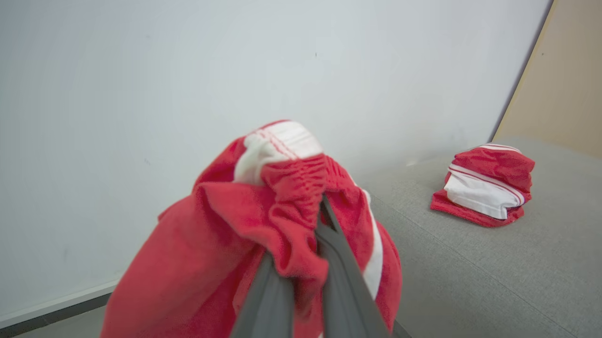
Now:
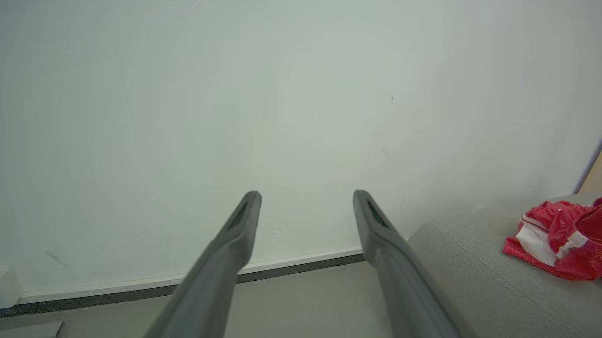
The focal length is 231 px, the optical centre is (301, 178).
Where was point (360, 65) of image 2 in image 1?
[274, 14]
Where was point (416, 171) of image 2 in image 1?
[349, 134]
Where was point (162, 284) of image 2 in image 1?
[71, 302]
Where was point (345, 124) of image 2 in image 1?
[266, 87]
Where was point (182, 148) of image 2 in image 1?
[47, 134]
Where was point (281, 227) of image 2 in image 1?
hidden
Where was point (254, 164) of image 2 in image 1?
[158, 144]
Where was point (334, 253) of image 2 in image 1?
hidden
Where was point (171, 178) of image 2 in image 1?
[43, 175]
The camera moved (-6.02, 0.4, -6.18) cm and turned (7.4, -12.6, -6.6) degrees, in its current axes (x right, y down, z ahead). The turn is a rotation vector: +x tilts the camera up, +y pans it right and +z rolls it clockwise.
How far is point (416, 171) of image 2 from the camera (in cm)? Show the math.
Same point in image 1: (349, 134)
Lens distortion: small
With the camera's turn undone = (349, 134) rotated by (-7.4, 12.6, 6.6) degrees = (408, 171)
Shift in x = 408 - 416 = -8 px, too small to triangulate
Estimated depth: about 78.1 cm
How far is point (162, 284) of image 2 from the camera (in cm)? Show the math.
Same point in image 1: (71, 302)
Lens distortion: too large to triangulate
Estimated depth: about 64.1 cm
